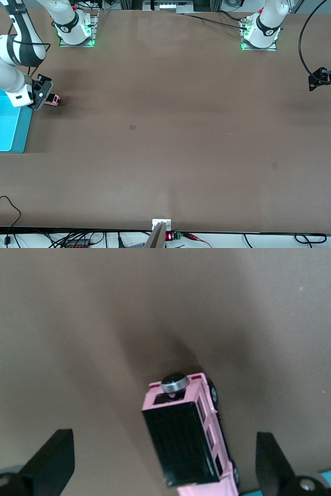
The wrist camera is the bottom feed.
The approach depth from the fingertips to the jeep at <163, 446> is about 2 in.
